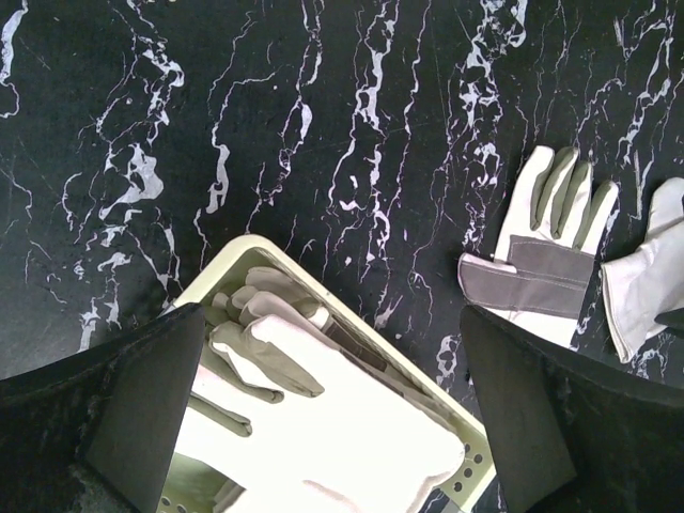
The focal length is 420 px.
The basket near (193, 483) sits on which side of the fingers, left or right?
Answer: left
Need to know: does aligning with the glove near (532, 285) require a leftward move of the jaws? (yes/no)
Answer: no
How deep is the glove near (532, 285) relative to the fingertips, in the gripper's pointing direction? [inches] No need to be exact.
Answer: About 7 inches.
